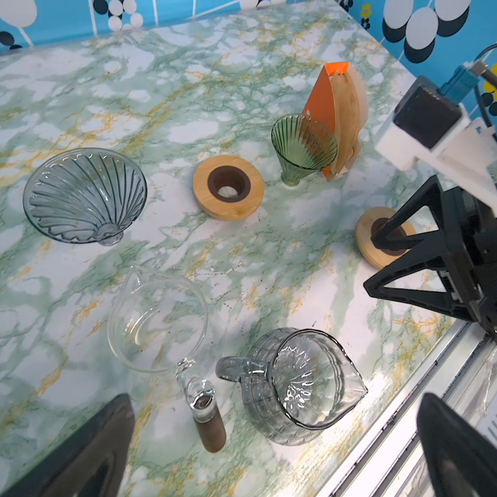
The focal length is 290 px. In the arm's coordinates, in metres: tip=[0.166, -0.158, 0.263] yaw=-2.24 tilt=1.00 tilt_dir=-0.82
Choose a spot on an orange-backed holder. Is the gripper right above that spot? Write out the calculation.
Orange-backed holder: at (338, 102)
Where the gripper would land: (223, 414)
Offset right in the image ≈ 0.134 m
Offset up in the image ≈ 0.370 m
Image right, in the arm's axes = (cos(yaw), sin(yaw)) = (cos(-2.24), sin(-2.24)) = (-0.620, -0.784)
Image up, in the arm's axes = (-sin(yaw), cos(yaw)) = (0.784, -0.620)
Move = offset right × image right + offset up × image up = 0.134 × (-0.620, -0.784) + 0.370 × (0.784, -0.620) = (0.207, -0.334) m
Goal = tip + move = (0.166, -0.158) + (0.207, -0.334) = (0.373, -0.492) m
Distance to move = √(0.207² + (-0.334)²) = 0.393 m
Lined up (within 0.02 m)? 0.393 ≥ 0.02, so no
